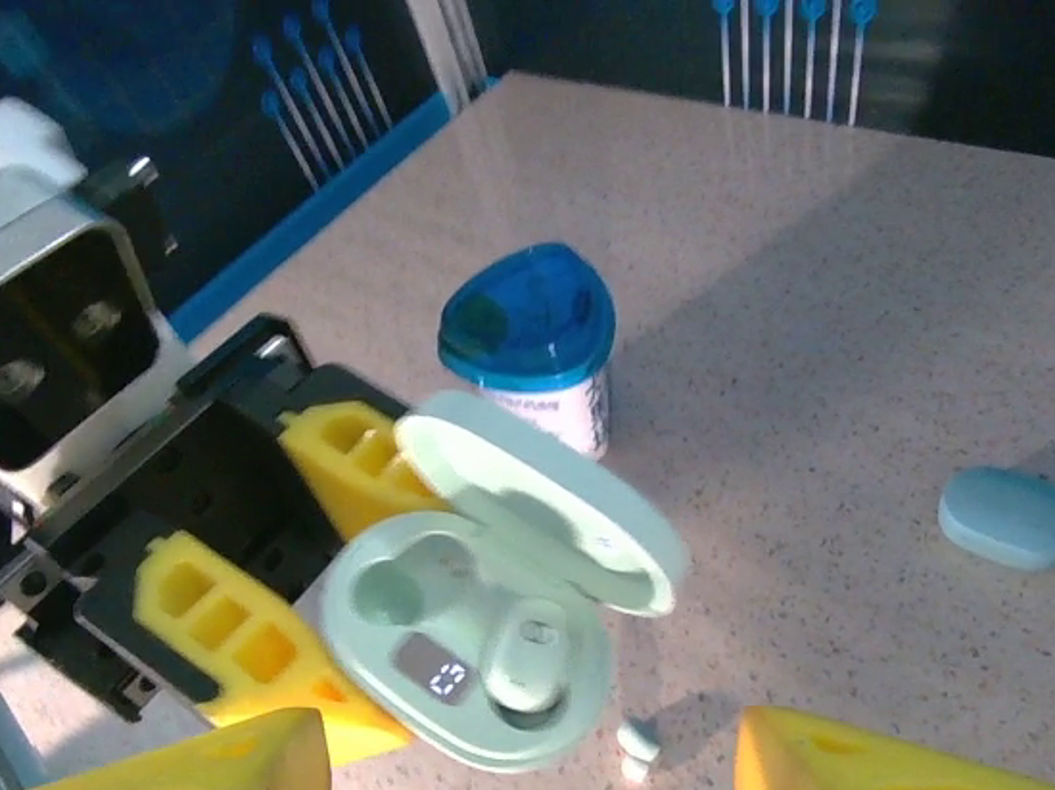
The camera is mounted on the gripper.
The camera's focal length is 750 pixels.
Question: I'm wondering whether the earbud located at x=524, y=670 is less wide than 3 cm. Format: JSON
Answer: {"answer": true}

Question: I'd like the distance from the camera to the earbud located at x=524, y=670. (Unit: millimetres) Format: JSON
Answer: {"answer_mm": 136}

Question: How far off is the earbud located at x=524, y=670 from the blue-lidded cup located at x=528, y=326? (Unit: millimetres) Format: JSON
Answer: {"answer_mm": 290}

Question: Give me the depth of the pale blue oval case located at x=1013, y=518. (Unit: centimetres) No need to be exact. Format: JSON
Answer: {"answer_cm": 34}

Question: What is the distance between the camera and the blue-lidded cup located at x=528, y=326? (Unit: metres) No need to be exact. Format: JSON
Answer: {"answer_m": 0.40}

